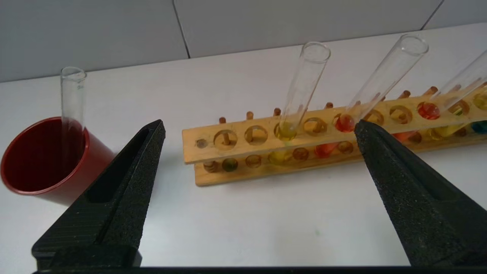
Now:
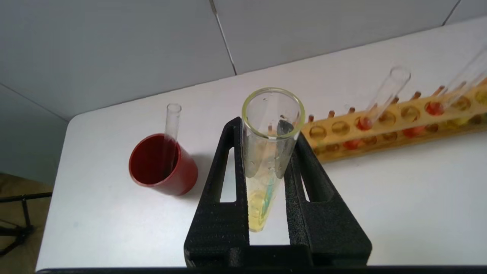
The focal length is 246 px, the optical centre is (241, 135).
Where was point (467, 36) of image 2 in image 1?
[445, 43]
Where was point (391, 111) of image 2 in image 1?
[378, 110]
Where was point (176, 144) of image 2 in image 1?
[83, 131]
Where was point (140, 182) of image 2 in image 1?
[19, 189]
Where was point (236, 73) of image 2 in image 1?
[189, 56]
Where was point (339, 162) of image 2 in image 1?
[306, 173]
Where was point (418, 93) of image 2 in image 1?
[407, 92]
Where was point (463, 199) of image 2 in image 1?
hidden
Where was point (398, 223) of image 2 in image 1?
[376, 254]
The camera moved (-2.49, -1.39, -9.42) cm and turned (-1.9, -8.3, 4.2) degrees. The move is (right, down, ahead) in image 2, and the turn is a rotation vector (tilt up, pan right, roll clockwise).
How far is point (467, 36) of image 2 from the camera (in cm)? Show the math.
Match in image 1: (445, 43)
Lens distortion: small
With the camera's turn undone = (445, 43) rotated by (1.9, 8.3, -4.2) degrees = (509, 0)
Parallax in x = 509 − 467 = 42 px
Pixels from centre = 509 − 241 = 268 px
Depth = (focal length × move right − pixels from centre × move ahead) / parallax = (246 × (-2.49) − 268 × (-9.42)) / 42 = (-612.54 − (-2524.56)) / 42 = 1912.02 / 42 = 45.5 cm
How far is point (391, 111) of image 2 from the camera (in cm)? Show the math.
Match in image 1: (378, 110)
Lens distortion: small
With the camera's turn undone = (378, 110) rotated by (1.9, 8.3, -4.2) degrees = (427, 86)
Parallax in x = 427 − 391 = 36 px
Pixels from centre = 427 − 241 = 186 px
Depth = (focal length × move right − pixels from centre × move ahead) / parallax = (246 × (-2.49) − 186 × (-9.42)) / 36 = (-612.54 − (-1752.12)) / 36 = 1139.58 / 36 = 31.7 cm
